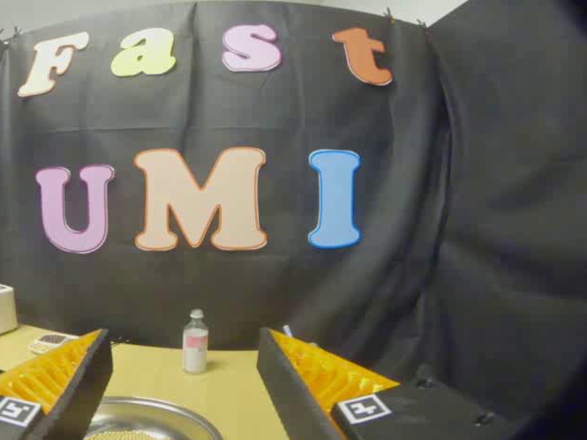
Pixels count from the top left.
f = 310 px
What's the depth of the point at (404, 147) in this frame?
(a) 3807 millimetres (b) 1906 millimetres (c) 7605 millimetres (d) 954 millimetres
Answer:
d
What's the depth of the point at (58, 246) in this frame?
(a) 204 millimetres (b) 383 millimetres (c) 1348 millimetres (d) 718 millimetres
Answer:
d
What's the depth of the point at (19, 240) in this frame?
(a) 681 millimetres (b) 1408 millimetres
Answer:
a
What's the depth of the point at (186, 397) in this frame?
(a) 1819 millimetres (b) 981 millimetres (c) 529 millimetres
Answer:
c
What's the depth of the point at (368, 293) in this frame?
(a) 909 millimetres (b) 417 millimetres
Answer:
a
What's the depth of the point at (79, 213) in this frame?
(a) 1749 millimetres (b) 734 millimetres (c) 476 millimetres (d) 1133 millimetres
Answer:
b
